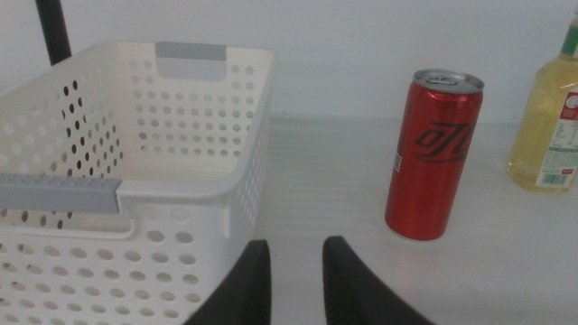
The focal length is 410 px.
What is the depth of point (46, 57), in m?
0.584
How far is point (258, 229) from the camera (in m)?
0.391
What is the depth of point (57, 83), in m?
0.340
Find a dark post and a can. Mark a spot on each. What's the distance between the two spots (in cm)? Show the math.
Dark post: at (52, 29), depth ≈ 39.3 cm
Can: at (432, 158), depth ≈ 32.6 cm
Difference in the image plane ≈ 36.3 cm
Depth difference = 39.3 − 32.6 = 6.7 cm
Straight-line distance = √(difference in the image plane² + depth difference²) = √(36.3² + 6.7²) = 36.9 cm
